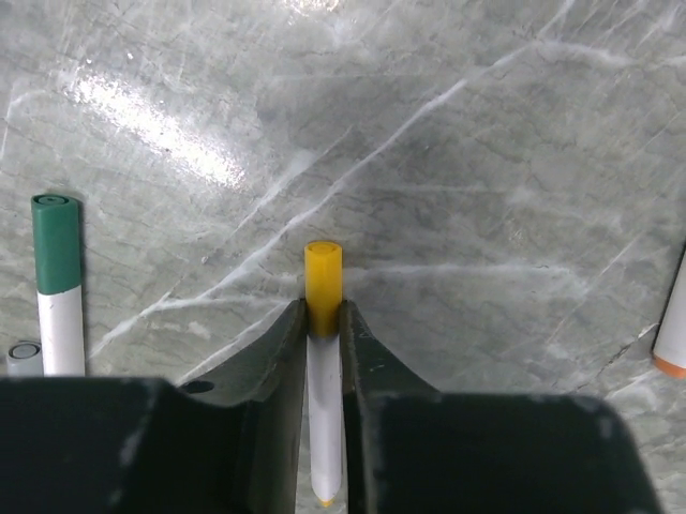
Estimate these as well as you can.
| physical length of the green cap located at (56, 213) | 0.03 metres. |
